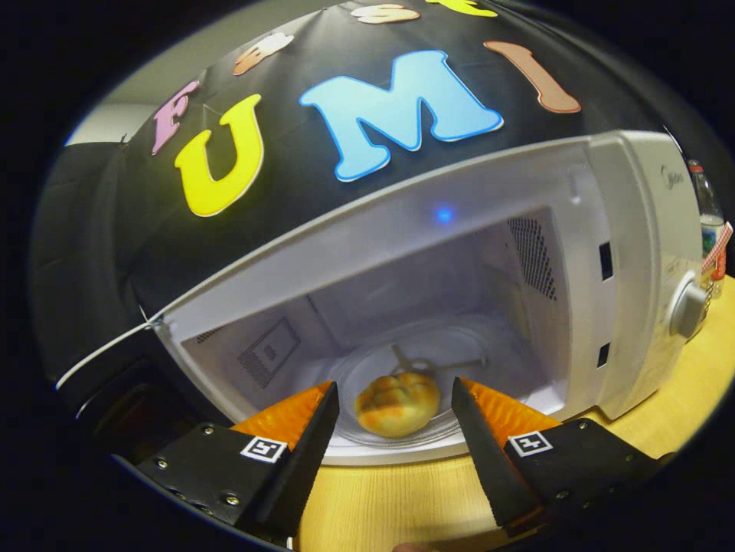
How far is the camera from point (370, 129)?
36.9cm

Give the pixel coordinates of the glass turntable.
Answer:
[432, 360]

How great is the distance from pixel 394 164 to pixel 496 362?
0.366m

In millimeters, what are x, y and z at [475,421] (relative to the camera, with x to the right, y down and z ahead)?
(46, 74, 86)

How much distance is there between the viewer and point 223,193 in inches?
17.92

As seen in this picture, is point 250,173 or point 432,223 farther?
point 250,173

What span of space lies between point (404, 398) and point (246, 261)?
14.9 cm

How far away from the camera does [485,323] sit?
0.861 ft

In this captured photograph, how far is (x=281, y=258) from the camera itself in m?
0.114

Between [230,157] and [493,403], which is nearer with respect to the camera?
[493,403]

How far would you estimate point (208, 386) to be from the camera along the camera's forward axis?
0.145 meters

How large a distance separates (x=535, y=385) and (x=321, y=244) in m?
0.198

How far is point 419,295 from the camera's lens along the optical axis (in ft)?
1.112

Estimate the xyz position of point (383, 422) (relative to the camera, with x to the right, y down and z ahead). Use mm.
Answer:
(9, 123, 155)

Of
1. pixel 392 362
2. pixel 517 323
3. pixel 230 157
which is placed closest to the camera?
pixel 517 323

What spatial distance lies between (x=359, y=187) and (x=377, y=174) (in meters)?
0.039

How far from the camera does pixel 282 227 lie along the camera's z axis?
45.1 centimetres

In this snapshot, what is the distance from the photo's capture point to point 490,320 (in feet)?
0.869
